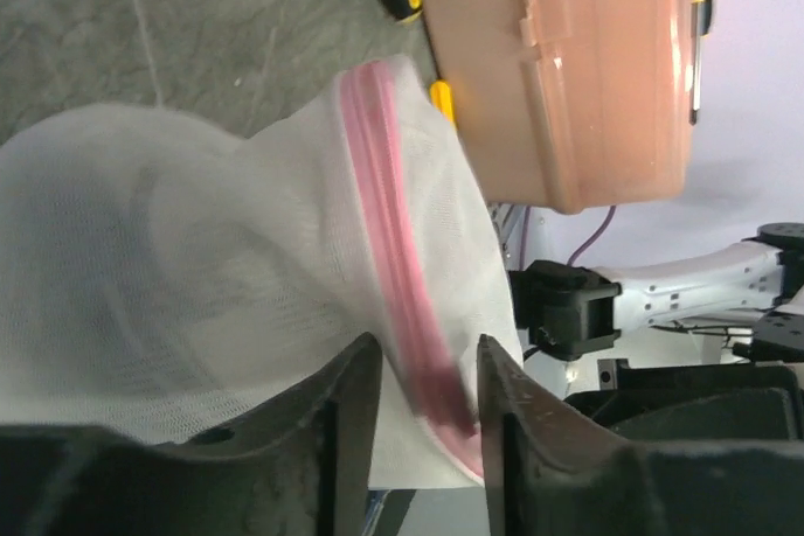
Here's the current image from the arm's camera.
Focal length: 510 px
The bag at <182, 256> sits 17cm from the camera.
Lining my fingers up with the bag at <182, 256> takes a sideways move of 8cm to the left.
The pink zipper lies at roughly 14cm from the camera.
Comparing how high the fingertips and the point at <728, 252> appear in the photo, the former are lower.
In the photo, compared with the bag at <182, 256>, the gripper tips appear lower.
